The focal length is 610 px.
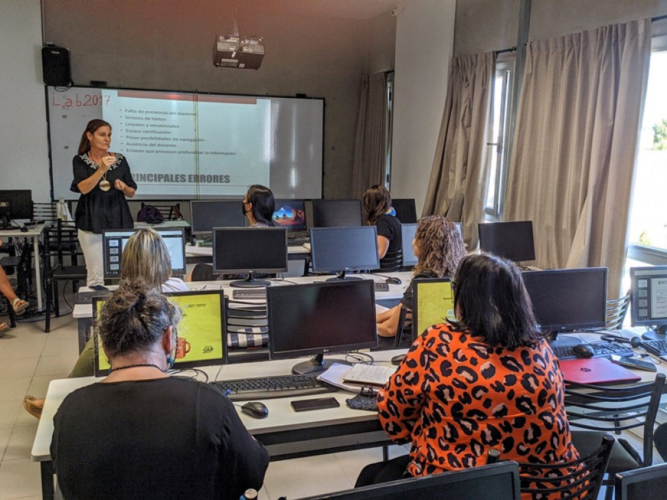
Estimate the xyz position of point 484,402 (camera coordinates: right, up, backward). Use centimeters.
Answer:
(43, -43, -170)

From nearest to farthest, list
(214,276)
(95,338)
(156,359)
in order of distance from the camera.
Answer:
(156,359) → (95,338) → (214,276)

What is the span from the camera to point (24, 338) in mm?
5083

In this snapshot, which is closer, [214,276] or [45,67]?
[214,276]

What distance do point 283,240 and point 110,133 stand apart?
1.52 meters

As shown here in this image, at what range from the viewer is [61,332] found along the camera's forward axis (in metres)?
5.24

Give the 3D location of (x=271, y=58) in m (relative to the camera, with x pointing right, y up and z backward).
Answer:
(-0.81, 2.50, -7.95)

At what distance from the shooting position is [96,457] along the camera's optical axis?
1.43 m

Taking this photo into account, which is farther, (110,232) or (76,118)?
(76,118)

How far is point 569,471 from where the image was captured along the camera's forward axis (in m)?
1.80

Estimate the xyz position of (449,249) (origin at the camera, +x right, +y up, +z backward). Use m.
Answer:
(0.61, 0.00, -3.12)

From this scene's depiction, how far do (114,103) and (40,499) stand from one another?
5571 mm

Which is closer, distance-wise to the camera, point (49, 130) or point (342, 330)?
point (342, 330)

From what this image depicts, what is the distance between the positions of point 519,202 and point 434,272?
217cm

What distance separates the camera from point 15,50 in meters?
6.95

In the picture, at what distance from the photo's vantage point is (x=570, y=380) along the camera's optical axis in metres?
2.45

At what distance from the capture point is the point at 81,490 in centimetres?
145

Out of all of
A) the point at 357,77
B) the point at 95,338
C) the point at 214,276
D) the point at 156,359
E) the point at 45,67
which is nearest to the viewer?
the point at 156,359

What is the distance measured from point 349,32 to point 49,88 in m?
3.82

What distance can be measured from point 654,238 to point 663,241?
0.08 meters

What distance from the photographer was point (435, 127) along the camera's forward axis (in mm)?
6314

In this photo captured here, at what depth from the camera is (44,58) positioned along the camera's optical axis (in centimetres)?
695

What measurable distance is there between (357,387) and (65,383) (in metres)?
1.16
